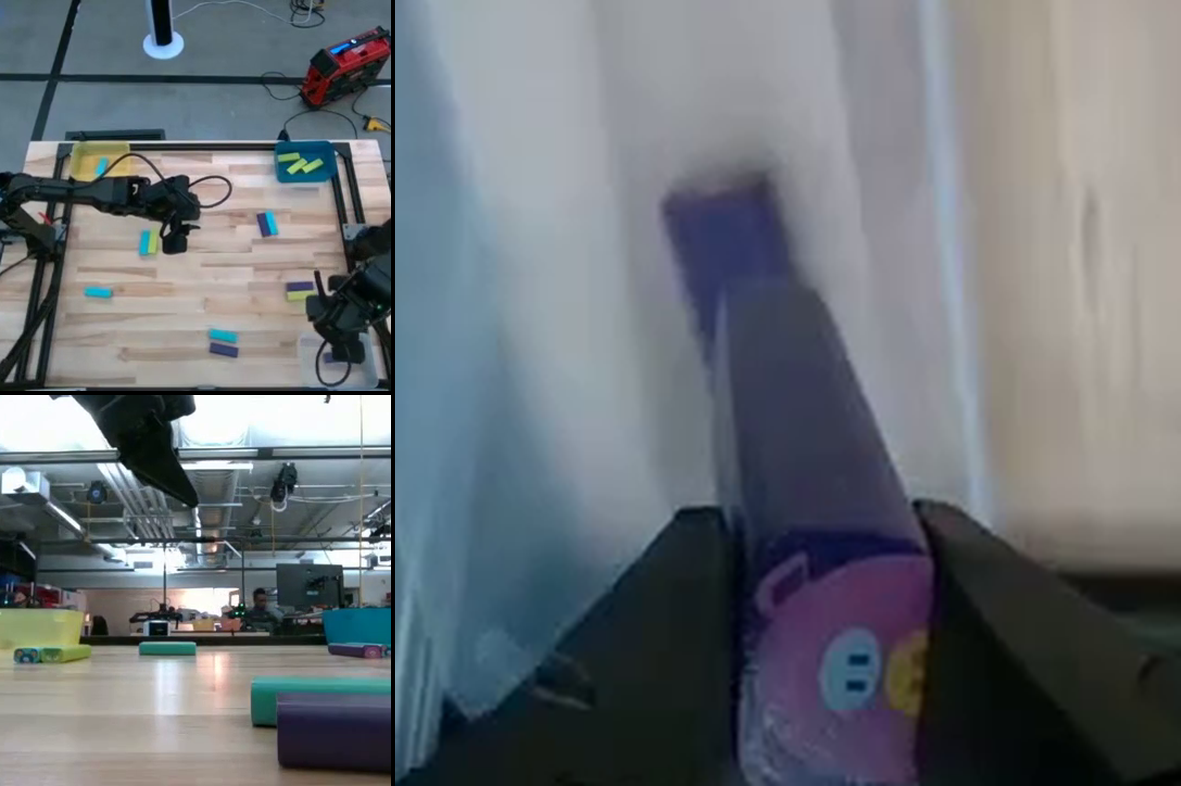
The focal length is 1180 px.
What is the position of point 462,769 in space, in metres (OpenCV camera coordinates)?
(-0.017, 0.020, 0.061)

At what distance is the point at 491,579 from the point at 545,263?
3.08 inches

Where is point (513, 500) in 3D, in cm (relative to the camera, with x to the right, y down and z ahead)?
(-7.0, 2.7, 29.7)

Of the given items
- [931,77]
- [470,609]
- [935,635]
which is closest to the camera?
[935,635]

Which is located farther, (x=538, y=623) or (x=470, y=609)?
(x=538, y=623)

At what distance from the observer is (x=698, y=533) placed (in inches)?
3.87

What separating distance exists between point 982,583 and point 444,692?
0.693 feet

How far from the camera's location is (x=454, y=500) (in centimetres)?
27.3

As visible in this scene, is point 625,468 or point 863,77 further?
point 625,468

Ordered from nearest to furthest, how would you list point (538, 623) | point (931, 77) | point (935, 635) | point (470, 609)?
point (935, 635), point (931, 77), point (470, 609), point (538, 623)

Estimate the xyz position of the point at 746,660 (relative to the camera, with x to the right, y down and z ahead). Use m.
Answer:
(-0.003, 0.020, 0.089)

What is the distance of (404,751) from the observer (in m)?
0.26

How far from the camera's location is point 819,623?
89 mm

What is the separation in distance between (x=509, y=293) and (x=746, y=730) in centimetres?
21.6

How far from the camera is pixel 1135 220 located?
25.2 centimetres

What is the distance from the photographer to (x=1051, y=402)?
27.6 centimetres

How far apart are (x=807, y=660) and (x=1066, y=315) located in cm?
19.0

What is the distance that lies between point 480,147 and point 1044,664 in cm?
23.0

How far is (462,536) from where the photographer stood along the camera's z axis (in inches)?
10.84

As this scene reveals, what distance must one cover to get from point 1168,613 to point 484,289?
0.18m

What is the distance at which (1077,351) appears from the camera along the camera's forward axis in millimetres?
269

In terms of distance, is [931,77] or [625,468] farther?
[625,468]

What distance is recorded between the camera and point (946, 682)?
8.8 centimetres
